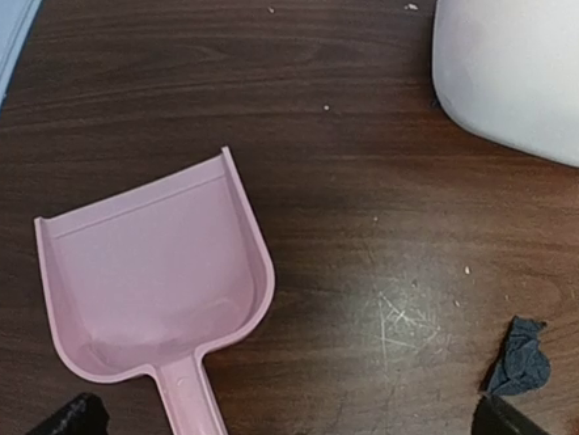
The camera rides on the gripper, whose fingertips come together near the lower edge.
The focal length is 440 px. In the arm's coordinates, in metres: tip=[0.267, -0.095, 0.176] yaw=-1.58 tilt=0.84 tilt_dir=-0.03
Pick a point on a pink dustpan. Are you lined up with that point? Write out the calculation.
Pink dustpan: pixel (159, 270)
Where the gripper would land, going straight down: (282, 398)
Gap right in the image ≈ -0.080 m
Gap up in the image ≈ 0.077 m
Image right, in the arm's axes = (cos(yaw), sin(yaw)) = (cos(-1.58), sin(-1.58)) = (-0.009, -1.000)
Image up, in the arm's axes = (-sin(yaw), cos(yaw)) = (1.000, -0.009)
Move = gap right * image right + gap up * image up = -0.080 * (-0.009, -1.000) + 0.077 * (1.000, -0.009) = (0.078, 0.079) m
Goal = tip + move = (0.267, -0.095) + (0.078, 0.079) = (0.345, -0.016) m
Distance to move = sqrt(0.078^2 + 0.079^2) = 0.111 m
Lined up (within 0.02 m)? 0.111 >= 0.02, so no
